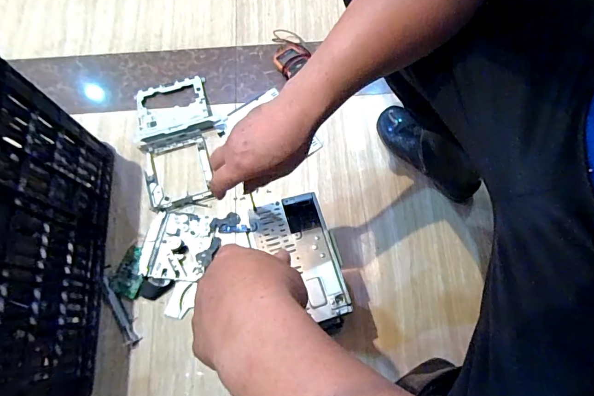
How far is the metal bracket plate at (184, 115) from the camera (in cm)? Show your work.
Edges: (137, 138), (216, 118)
Physical size ~ 16.9 cm
Apparent size = sqrt((216 - 137)**2 + (138 - 118)**2) = 81 px
Focal length ~ 370 px
Depth = focal length * physical size / apparent size = 370 * 16.9 / 81 = 77.2 cm
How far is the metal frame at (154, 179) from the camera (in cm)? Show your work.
Edges: (171, 133), (185, 206)
Physical size ~ 14.9 cm
Apparent size = sqrt((185 - 171)**2 + (206 - 133)**2) = 74 px
Depth = focal length * physical size / apparent size = 370 * 14.9 / 74 = 74.5 cm
